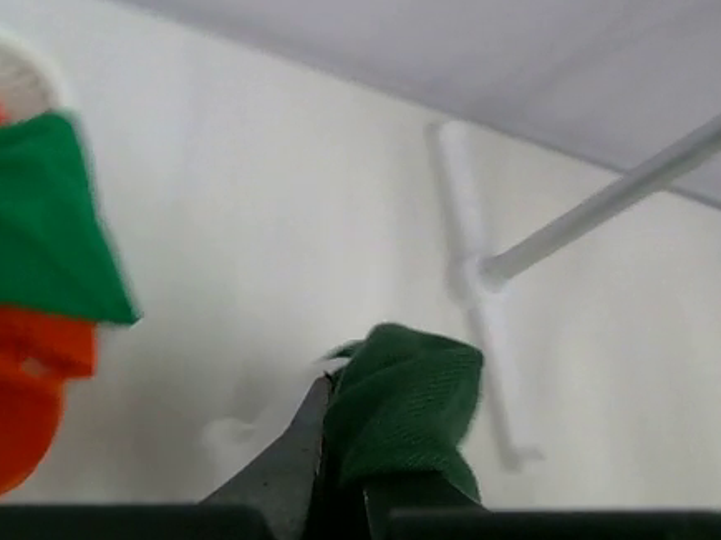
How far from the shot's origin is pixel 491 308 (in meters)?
0.622

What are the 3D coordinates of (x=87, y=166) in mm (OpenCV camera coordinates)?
(-186, -70, 441)

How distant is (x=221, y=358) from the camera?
0.506 m

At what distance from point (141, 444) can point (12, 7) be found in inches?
15.83

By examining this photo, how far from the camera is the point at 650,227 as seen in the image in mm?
817

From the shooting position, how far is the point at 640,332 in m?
0.725

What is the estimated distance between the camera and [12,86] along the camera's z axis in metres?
0.470

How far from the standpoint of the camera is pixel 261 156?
0.610m

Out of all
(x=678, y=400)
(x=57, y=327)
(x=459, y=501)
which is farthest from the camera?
(x=678, y=400)

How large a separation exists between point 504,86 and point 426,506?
717 millimetres

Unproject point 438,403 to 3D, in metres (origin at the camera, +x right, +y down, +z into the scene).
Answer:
(0.013, 0.023, 0.110)

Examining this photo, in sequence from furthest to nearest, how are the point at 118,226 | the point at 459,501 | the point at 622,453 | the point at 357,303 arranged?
1. the point at 622,453
2. the point at 357,303
3. the point at 118,226
4. the point at 459,501

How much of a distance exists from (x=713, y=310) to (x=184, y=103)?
661mm

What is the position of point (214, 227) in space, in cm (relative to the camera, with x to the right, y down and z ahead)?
(-12.5, -3.6, 55.5)

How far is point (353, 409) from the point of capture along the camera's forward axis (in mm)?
115

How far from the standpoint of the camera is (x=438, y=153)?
70.2 centimetres

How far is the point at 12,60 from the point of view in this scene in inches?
18.17

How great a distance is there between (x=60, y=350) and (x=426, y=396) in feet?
1.030

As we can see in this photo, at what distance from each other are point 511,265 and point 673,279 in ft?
1.018

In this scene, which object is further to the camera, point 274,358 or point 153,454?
point 274,358

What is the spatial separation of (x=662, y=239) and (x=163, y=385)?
2.091 ft

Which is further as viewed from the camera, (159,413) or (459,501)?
(159,413)

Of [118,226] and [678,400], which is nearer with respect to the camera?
[118,226]
